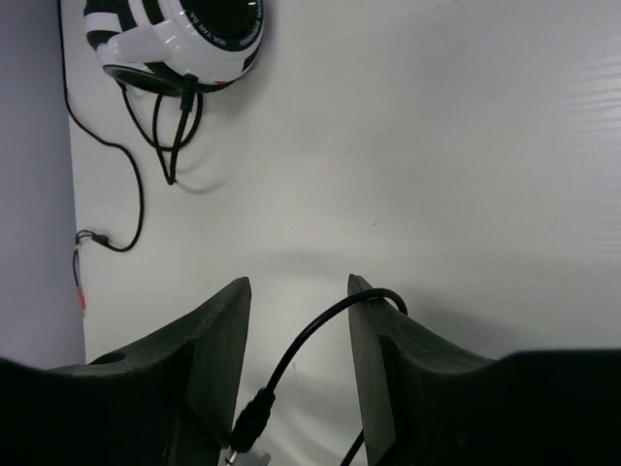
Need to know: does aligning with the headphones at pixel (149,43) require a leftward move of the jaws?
yes
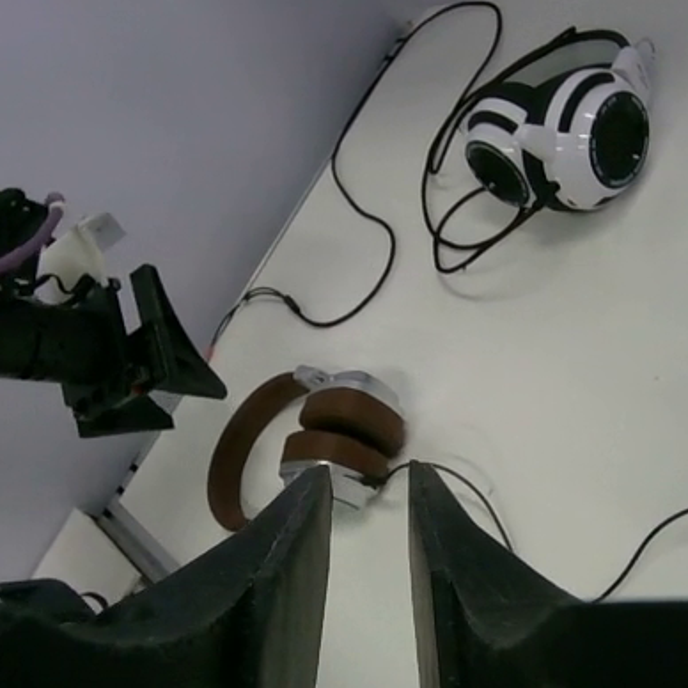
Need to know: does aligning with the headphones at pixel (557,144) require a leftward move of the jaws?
no
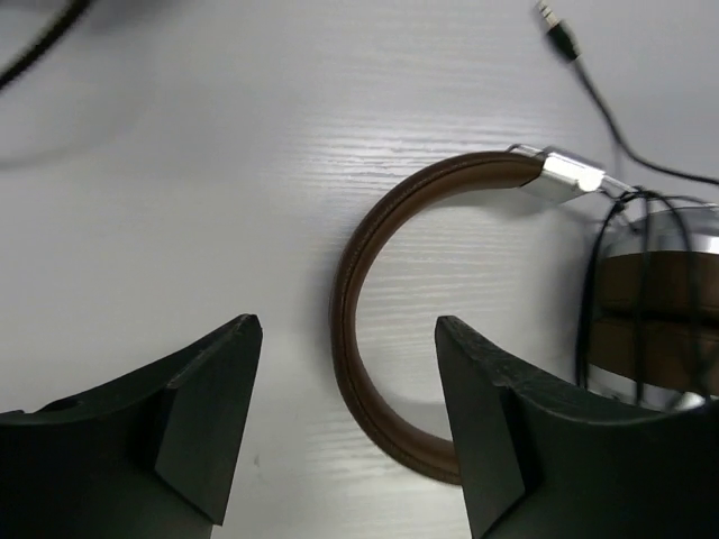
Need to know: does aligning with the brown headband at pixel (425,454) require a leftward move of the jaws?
no
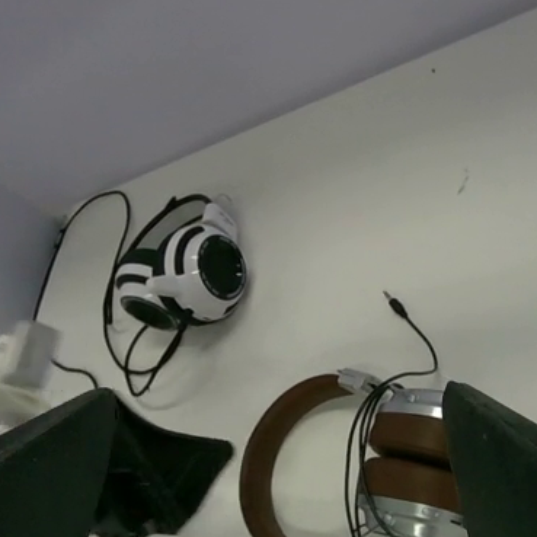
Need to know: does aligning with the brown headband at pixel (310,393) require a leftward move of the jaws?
no
